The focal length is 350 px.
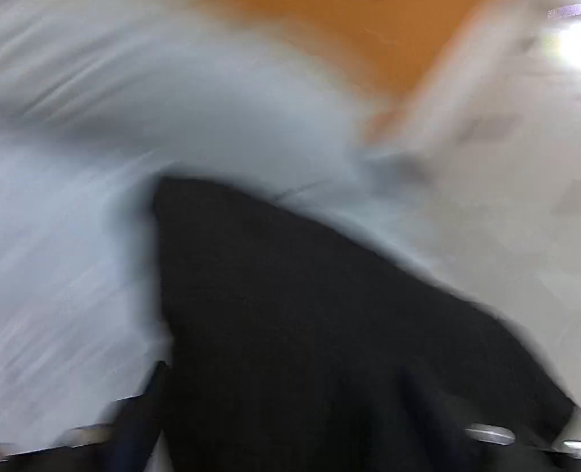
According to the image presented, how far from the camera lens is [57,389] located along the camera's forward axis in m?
0.227

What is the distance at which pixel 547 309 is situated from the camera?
1.281m

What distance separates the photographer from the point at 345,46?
166.1 centimetres

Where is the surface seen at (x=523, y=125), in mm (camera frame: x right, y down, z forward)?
(1331, -676, 1646)

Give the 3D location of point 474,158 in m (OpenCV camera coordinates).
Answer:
(1.106, -0.490, 1.900)

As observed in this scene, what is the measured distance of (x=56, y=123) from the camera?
1.794 feet

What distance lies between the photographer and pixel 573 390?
1035 millimetres

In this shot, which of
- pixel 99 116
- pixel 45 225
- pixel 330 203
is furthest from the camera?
pixel 330 203

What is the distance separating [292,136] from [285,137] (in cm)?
2.0

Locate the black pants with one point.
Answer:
[315,375]

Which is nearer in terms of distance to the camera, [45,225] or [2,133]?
[45,225]

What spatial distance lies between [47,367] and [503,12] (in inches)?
109.22

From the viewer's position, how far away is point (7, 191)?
1.159ft

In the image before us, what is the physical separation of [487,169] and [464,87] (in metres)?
0.648

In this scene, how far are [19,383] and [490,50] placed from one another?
8.827 feet

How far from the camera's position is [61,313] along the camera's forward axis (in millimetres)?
287

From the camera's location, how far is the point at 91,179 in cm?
48.4

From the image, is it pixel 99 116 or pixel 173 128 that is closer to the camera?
pixel 99 116
